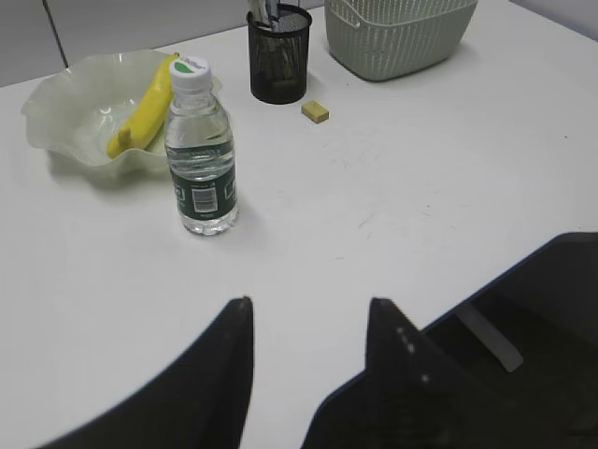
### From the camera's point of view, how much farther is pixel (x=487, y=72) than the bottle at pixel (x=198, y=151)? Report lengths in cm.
31.9 cm

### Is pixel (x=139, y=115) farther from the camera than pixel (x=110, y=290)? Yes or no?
yes

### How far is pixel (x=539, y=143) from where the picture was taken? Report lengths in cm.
58.1 cm

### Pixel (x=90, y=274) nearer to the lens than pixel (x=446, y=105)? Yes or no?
yes

